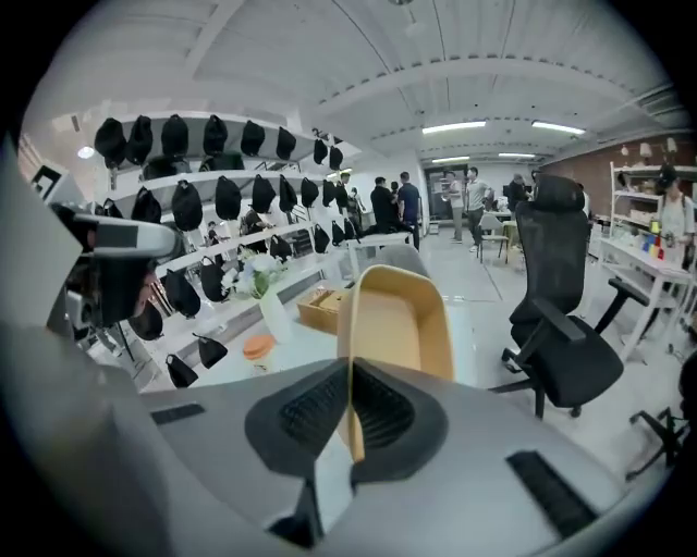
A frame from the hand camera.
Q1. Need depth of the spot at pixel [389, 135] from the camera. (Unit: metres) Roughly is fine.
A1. 3.27m

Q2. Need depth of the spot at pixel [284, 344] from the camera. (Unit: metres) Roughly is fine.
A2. 0.53m

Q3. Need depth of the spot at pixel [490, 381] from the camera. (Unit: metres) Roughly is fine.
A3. 0.82m

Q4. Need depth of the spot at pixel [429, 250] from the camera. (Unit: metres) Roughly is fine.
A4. 3.64m

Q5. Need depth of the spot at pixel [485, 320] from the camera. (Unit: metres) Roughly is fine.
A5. 1.33m

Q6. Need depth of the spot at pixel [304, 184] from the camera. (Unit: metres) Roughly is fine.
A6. 1.25m

